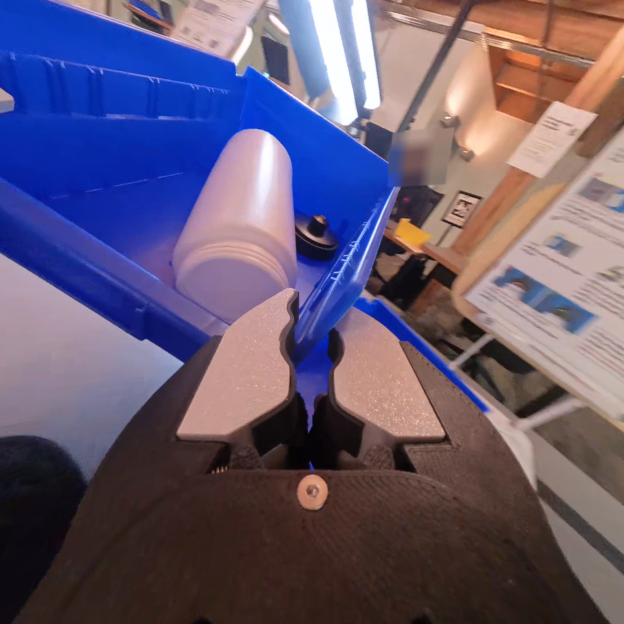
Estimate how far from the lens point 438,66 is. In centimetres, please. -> ~119.4 centimetres
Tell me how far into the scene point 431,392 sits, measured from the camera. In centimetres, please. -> ~7.6 centimetres
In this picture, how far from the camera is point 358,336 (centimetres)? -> ~9.7 centimetres
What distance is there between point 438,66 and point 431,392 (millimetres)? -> ~1689 millimetres
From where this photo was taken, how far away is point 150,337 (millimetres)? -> ~127 millimetres
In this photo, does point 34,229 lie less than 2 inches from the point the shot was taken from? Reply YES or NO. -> NO
